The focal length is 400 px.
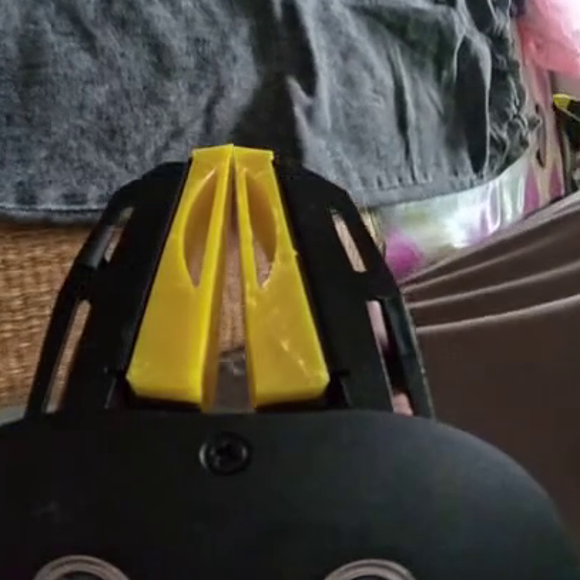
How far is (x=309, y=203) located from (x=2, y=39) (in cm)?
19.0

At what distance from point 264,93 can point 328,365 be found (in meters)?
0.25

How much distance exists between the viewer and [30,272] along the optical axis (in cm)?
18.5

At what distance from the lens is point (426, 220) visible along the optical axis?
49.8 centimetres

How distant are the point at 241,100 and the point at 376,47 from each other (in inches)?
9.09

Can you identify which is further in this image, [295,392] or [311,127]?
[311,127]

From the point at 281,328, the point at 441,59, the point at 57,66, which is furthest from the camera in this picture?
the point at 441,59

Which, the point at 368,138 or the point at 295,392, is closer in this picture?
the point at 295,392

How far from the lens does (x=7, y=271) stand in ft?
0.58

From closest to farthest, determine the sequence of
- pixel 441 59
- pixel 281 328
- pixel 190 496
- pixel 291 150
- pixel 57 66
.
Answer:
1. pixel 190 496
2. pixel 281 328
3. pixel 57 66
4. pixel 291 150
5. pixel 441 59

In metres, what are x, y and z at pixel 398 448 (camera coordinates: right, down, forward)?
(0.016, 0.025, 0.060)

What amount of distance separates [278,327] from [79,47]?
0.667 feet

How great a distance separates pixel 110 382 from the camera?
6.7 centimetres

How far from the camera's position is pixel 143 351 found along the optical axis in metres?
0.07

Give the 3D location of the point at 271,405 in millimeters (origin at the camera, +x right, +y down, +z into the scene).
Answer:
(-3, 21, 72)

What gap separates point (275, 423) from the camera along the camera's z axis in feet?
0.20

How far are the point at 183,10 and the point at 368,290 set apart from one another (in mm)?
237

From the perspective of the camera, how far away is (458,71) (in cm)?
52.6

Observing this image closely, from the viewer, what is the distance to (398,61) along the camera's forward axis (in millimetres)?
421

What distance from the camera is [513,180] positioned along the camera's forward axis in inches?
30.12

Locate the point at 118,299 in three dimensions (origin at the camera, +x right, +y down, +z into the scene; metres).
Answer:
(-0.033, 0.003, 0.077)

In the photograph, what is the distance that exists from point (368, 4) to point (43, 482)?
18.64 inches
